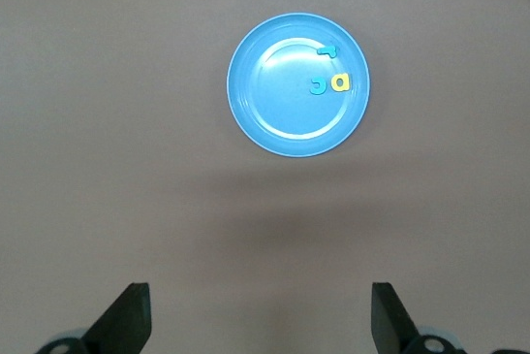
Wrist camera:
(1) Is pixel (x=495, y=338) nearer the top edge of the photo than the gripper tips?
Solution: No.
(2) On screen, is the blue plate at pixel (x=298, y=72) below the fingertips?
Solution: No.
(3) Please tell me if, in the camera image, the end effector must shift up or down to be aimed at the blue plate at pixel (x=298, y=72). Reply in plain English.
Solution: In my own camera frame, to point at the blue plate I have to go up.
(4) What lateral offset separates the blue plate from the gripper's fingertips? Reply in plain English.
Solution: Lining my fingers up with the blue plate takes a sideways move of 28mm right.
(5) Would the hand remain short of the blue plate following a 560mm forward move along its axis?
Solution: no
